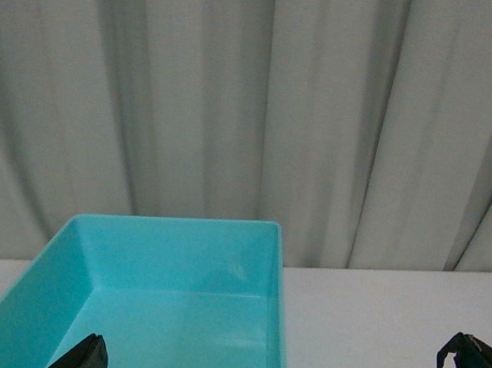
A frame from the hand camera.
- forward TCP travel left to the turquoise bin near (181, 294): 35.5 centimeters.
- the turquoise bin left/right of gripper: Left.
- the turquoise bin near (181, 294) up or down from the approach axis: Down.
